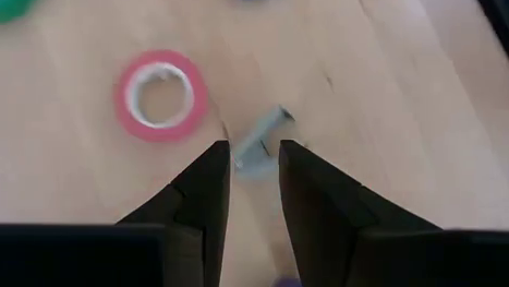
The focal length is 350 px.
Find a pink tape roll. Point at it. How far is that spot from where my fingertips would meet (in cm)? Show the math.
Where the fingertips would meet: at (252, 156), depth ≈ 11.0 cm
Pink tape roll: at (157, 63), depth ≈ 23.8 cm
Forward = object depth − fingertip depth = 23.8 − 11.0 = 12.8 cm
Right of the fingertips ≈ -5.2 cm
Down from the fingertips ≈ -4.0 cm
Distance = √(forward² + right² + down²) = √(12.8² + (-5.2)² + (-4.0)²) = 14.4 cm
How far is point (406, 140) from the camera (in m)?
0.265
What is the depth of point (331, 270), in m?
0.067
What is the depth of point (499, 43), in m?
0.282
